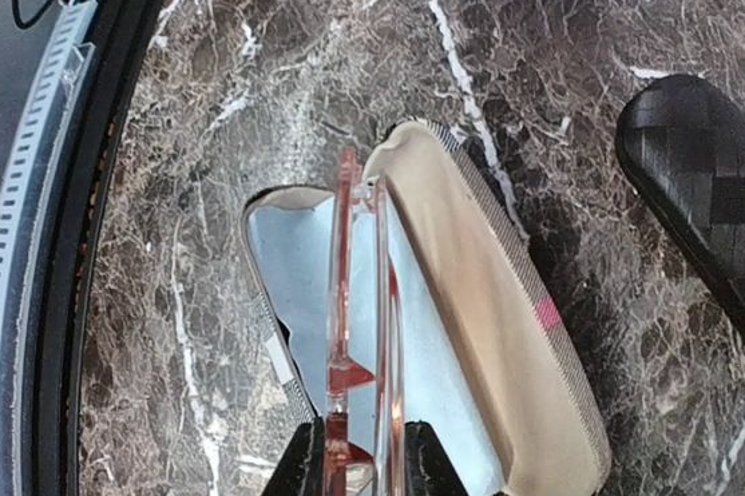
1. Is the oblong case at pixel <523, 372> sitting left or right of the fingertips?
right
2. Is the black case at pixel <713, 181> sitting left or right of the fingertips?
right
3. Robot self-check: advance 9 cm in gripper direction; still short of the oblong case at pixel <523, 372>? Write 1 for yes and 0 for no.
0
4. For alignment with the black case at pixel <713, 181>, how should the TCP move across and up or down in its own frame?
right by 13.8 cm, up by 3.5 cm
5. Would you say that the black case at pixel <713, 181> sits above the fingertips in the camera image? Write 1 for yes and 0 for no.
1
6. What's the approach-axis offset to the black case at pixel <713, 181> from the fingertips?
7.4 cm
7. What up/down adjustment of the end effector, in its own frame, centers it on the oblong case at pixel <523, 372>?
down by 2.6 cm
